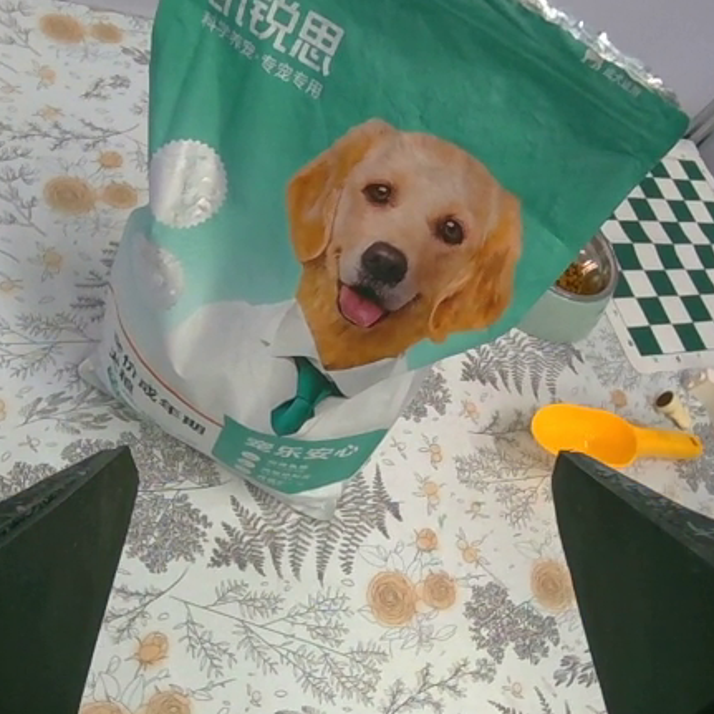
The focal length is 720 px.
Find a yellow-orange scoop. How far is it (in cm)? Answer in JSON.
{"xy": [574, 428], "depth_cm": 61.5}
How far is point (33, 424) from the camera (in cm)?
48.5
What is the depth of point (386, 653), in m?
0.51
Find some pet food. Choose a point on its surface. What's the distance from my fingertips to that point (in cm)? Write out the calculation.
Where the fingertips would meet: pixel (340, 458), depth: about 14.9 cm
Pet food: pixel (408, 136), depth: about 30.6 cm
Forward = object depth - fingertip depth = 30.6 - 14.9 = 15.7 cm
Right of the fingertips: about 2.7 cm
Down from the fingertips: about -11.9 cm
Distance = sqrt(forward^2 + right^2 + down^2) = sqrt(15.7^2 + 2.7^2 + (-11.9)^2) = 19.9 cm
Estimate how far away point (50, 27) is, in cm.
66.4
